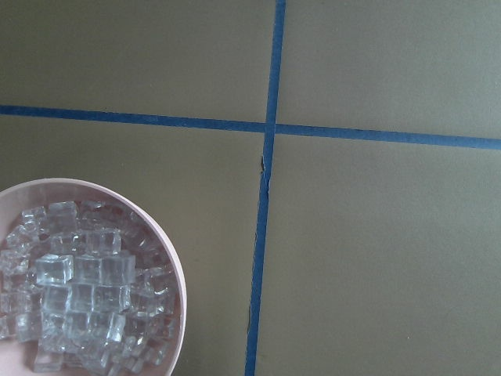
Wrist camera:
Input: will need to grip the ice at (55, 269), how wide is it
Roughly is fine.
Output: ~0.03m
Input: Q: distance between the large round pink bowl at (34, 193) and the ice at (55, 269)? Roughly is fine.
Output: ~0.07m
